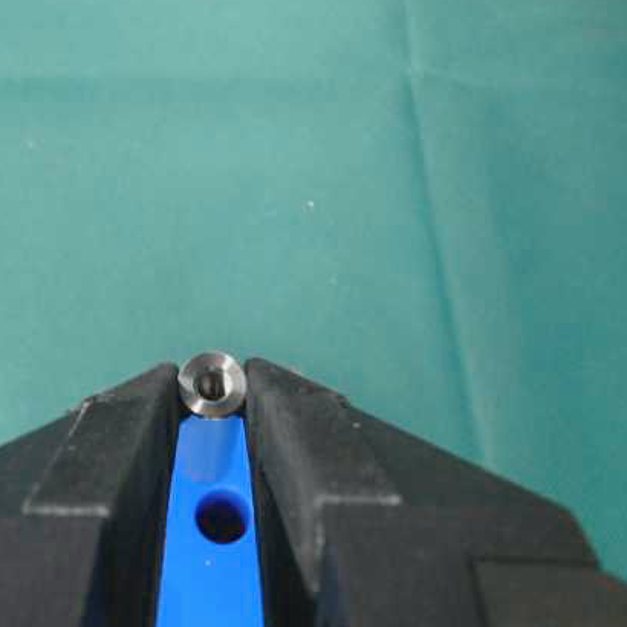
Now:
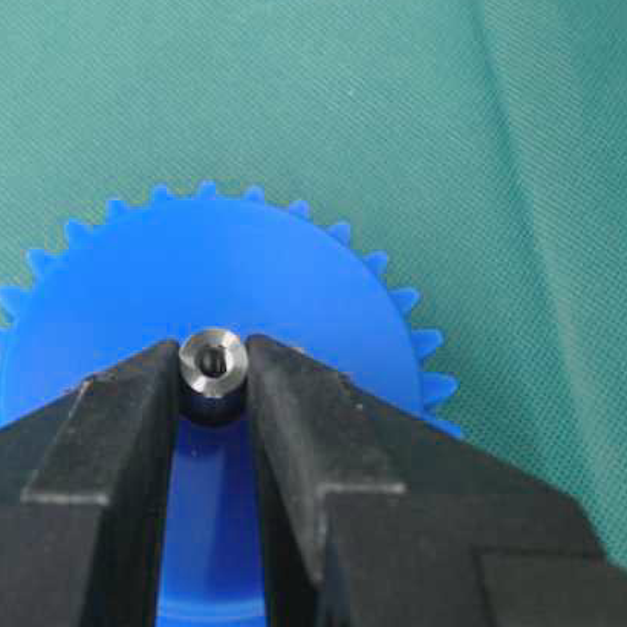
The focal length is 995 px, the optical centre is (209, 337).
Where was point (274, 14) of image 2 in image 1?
[277, 219]
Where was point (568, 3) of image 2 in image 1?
[500, 219]
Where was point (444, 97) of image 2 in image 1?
[404, 286]
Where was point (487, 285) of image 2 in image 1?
[432, 432]
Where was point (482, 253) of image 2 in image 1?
[430, 407]
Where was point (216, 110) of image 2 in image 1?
[231, 290]
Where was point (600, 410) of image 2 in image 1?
hidden
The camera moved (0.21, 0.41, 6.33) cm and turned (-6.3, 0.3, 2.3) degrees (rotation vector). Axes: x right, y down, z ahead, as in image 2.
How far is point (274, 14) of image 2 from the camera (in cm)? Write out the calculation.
Match in image 1: (277, 219)
Lens distortion: small
With the camera's turn undone = (277, 219) rotated by (6.3, -0.3, -2.3) degrees = (266, 104)
Parallax in y = 104 - 14 = 90 px
Pixels from centre = 104 - 337 = -233 px
Depth = (focal length * move down - pixels from centre * move ahead) / parallax = (995 * 0.41 - (-233) * 6.33) / 90 = (407.95 - (-1474.89)) / 90 = 1882.84 / 90 = 20.9 cm
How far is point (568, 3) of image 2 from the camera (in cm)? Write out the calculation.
Match in image 1: (500, 219)
Lens distortion: small
With the camera's turn undone = (500, 219) rotated by (6.3, -0.3, -2.3) degrees = (493, 95)
Parallax in y = 95 - 3 = 92 px
Pixels from centre = 95 - 337 = -242 px
Depth = (focal length * move down - pixels from centre * move ahead) / parallax = (995 * 0.41 - (-242) * 6.33) / 92 = (407.95 - (-1531.86)) / 92 = 1939.81 / 92 = 21.1 cm
